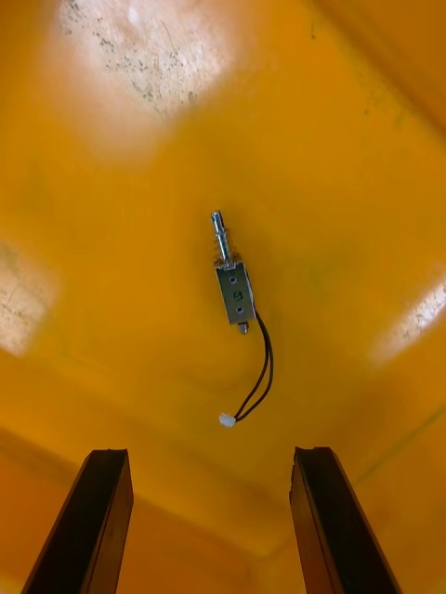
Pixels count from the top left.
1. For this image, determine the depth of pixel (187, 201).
Depth: 17.2 centimetres.
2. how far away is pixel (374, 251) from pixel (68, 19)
About 17.1 centimetres, straight-line.
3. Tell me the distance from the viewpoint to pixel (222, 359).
About 20.3 centimetres.
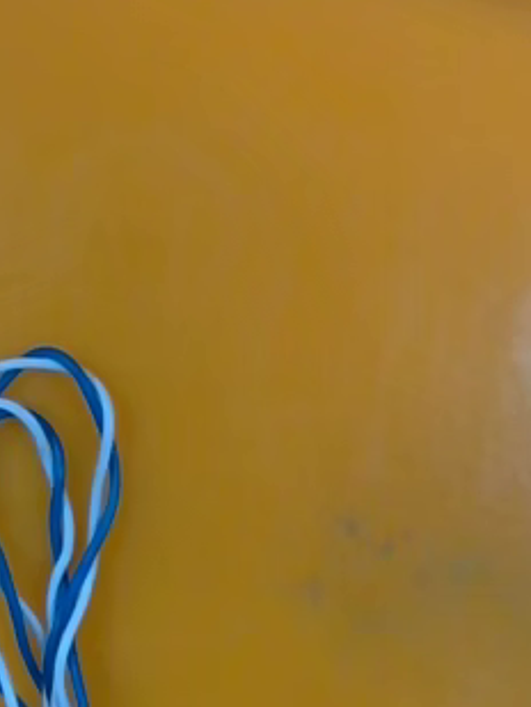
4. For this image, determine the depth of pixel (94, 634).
Depth: 9.6 centimetres.
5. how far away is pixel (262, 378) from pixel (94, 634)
About 3.4 centimetres, straight-line.
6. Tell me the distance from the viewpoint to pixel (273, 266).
About 9.9 centimetres.
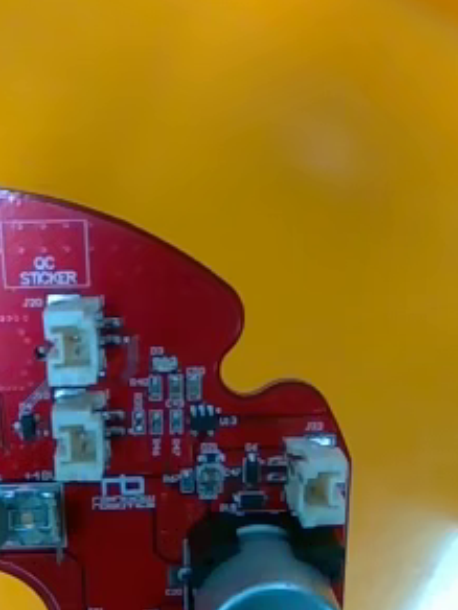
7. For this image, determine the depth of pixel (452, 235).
Depth: 20.7 centimetres.
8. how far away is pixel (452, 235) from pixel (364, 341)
About 3.3 centimetres, straight-line.
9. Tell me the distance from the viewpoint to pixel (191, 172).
About 19.1 centimetres.
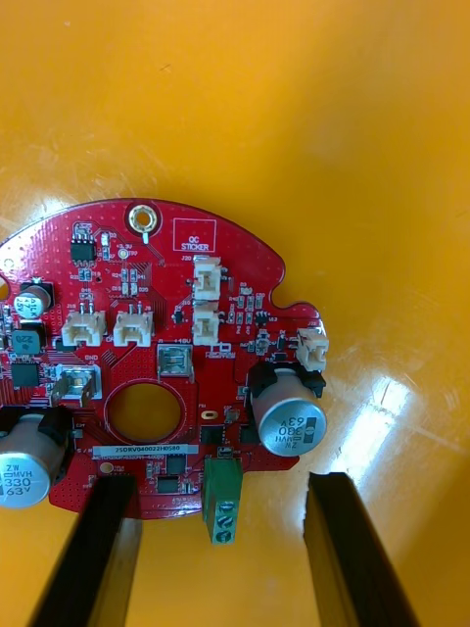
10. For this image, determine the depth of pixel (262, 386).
Depth: 9.3 centimetres.
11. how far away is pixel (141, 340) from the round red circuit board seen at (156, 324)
About 0.7 centimetres, straight-line.
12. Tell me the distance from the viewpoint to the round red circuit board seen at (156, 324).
About 9.3 centimetres.
